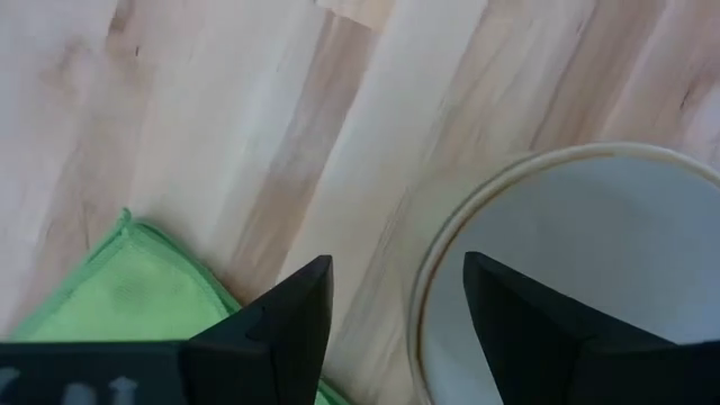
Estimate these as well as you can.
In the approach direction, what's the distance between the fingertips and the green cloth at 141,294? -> Projected onto the approach axis, the distance from the fingertips to the green cloth at 141,294 comes to 6.7 centimeters.
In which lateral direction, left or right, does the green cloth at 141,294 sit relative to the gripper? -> The lateral correction needed for the green cloth at 141,294 is to the left.
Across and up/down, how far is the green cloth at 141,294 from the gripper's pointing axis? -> The in-plane displacement from the gripper axis to the green cloth at 141,294 amounts to 12.8 centimeters to the left and 5.4 centimeters down.
